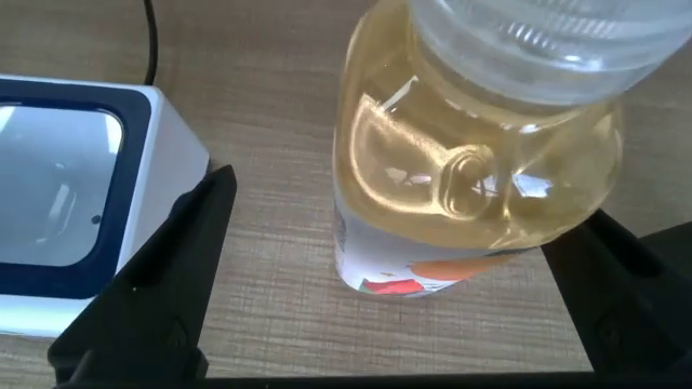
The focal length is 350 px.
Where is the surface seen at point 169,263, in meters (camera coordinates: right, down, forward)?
(-0.040, 0.016, 0.079)

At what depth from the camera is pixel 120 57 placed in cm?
23.9

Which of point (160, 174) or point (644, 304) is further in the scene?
point (160, 174)

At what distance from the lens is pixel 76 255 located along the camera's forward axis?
5.11 inches

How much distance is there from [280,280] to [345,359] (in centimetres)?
5.2

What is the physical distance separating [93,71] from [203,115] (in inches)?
3.37

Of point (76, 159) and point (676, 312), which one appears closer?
point (676, 312)

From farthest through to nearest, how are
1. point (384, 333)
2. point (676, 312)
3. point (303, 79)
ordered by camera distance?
point (303, 79)
point (384, 333)
point (676, 312)

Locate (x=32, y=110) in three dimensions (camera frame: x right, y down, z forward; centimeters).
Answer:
(-13.3, -3.4, 14.9)

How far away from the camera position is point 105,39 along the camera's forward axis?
0.245m

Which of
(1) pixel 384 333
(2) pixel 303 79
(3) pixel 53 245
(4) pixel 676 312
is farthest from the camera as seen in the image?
(2) pixel 303 79

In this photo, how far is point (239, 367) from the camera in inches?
6.72

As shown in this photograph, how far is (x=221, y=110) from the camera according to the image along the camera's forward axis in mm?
225

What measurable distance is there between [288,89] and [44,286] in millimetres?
165

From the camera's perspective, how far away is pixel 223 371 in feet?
0.565

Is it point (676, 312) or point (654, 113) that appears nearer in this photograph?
point (676, 312)

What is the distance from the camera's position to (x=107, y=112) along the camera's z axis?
0.146 meters

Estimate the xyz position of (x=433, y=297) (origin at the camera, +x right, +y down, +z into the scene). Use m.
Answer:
(0.047, 0.057, 0.187)

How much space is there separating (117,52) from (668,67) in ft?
1.294

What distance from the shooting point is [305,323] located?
18.0 cm

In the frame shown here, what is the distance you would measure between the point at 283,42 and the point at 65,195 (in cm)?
16.9

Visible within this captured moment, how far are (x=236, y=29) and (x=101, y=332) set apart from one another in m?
0.238

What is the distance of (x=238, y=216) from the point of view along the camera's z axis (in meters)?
0.199
